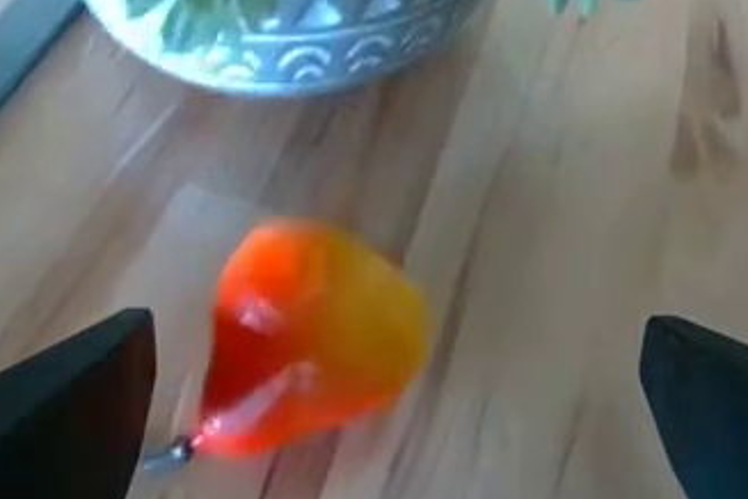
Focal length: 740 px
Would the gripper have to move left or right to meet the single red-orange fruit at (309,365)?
Left

